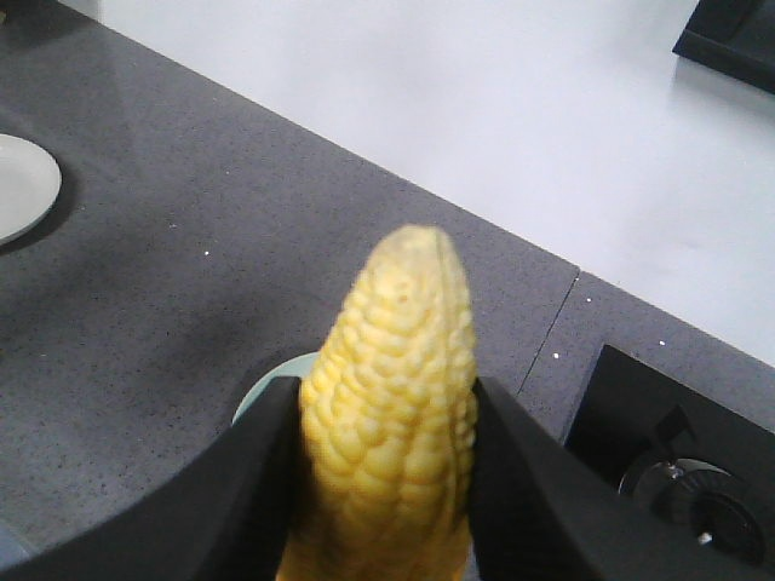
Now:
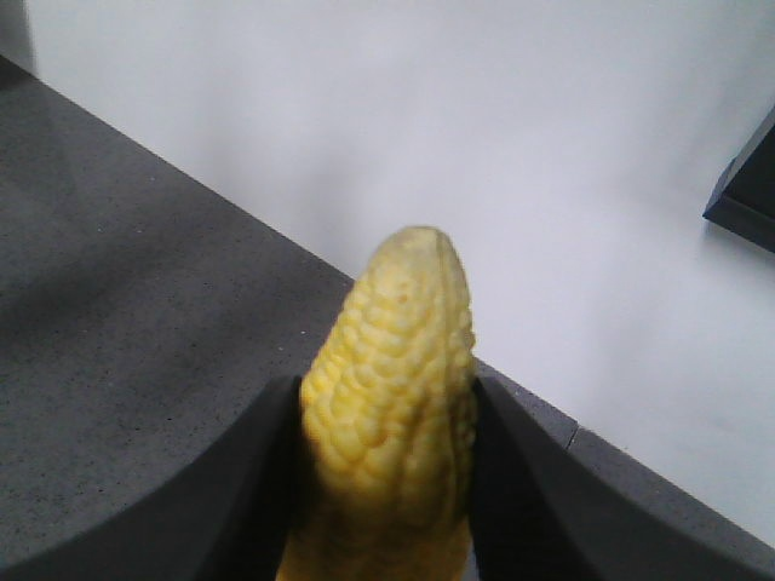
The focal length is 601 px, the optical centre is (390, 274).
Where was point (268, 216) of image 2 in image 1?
[314, 124]
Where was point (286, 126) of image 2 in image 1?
[335, 39]
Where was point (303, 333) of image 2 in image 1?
[356, 209]
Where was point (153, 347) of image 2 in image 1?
[240, 218]
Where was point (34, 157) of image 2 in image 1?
[110, 83]
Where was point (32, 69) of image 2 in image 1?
[93, 14]
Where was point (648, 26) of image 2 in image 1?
out of view
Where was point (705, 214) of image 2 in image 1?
[674, 49]
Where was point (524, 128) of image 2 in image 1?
[537, 16]
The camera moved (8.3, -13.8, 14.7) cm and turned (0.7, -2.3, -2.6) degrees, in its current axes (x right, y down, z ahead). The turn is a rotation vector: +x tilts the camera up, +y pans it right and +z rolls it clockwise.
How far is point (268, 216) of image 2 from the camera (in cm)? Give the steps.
Match in image 1: (314, 124)
Lens distortion: small
Corrected for the turn = (314, 124) rotated by (-0.7, 2.3, 2.6) degrees = (345, 130)
Disparity in y = 130 - 216 = -86 px
Pixels from centre = 130 - 274 = -144 px
Depth = (focal length · move down - pixels from centre · move ahead) / disparity = (601 · (-13.8) - (-144) · 14.7) / (-86) = (-8293.8 - (-2116.8)) / (-86) = -6177 / (-86) = 71.8 cm
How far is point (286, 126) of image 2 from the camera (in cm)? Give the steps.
Match in image 1: (335, 39)
Lens distortion: small
Corrected for the turn = (335, 39) rotated by (-0.7, 2.3, 2.6) degrees = (370, 46)
Disparity in x = 370 - 286 = 84 px
Pixels from centre = 370 - 390 = -20 px
Depth = (focal length · move right - pixels from centre · move ahead) / disparity = (601 · 8.3 - (-20) · 14.7) / 84 = (4988.3 - (-294)) / 84 = 5282.3 / 84 = 62.9 cm
